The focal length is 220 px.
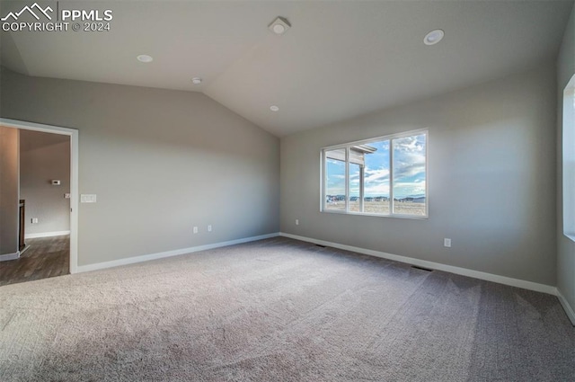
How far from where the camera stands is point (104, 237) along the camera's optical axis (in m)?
3.64

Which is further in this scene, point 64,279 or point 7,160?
point 7,160

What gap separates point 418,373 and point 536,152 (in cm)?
300

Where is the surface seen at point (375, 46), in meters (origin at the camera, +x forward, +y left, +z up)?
(2.79, -1.10, 1.80)

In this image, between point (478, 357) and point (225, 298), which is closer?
point (478, 357)

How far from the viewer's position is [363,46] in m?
2.82

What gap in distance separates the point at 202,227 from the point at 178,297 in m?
2.17

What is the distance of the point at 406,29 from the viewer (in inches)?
98.1

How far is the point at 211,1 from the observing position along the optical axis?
2246mm

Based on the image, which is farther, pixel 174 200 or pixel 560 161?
pixel 174 200

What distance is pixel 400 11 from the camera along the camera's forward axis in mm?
2305

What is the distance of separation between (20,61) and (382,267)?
18.6 feet

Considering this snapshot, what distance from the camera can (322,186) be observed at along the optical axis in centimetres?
521

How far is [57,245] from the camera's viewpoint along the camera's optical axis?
4.96m

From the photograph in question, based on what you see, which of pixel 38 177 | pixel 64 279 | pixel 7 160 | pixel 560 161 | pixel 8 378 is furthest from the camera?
pixel 38 177

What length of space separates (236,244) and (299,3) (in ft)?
14.5

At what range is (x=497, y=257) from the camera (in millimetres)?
2971

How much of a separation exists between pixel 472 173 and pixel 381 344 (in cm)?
273

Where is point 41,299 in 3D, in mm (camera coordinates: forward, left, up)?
(2549, 2793, -1236)

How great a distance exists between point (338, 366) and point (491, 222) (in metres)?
2.91

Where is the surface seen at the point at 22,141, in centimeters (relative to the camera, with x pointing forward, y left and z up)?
(586, 691, 129)

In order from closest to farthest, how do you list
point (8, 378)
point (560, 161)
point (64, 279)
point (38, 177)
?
point (8, 378) → point (560, 161) → point (64, 279) → point (38, 177)

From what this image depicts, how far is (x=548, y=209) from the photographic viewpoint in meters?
2.66
